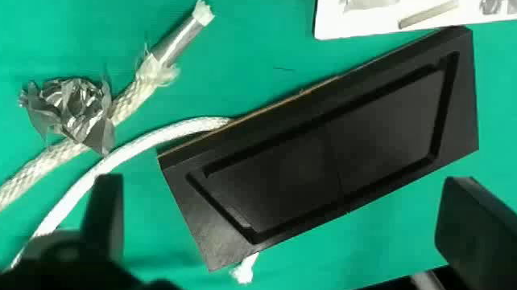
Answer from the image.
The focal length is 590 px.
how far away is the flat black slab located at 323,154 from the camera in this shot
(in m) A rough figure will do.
0.57 meters
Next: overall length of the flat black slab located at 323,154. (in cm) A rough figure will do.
31 centimeters
